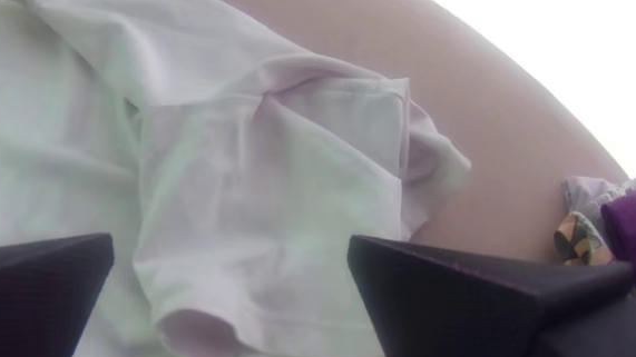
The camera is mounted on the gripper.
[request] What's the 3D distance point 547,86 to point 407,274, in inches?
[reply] roughly 18.0 inches
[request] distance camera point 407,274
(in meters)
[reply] It's 0.085 meters away.
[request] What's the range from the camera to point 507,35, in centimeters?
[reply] Depth: 50.9 centimeters.
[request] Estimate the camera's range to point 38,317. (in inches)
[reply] I'd estimate 2.3 inches.
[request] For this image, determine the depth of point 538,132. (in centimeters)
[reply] 37.3 centimeters, roughly.
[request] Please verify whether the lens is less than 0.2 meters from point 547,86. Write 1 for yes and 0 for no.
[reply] 0
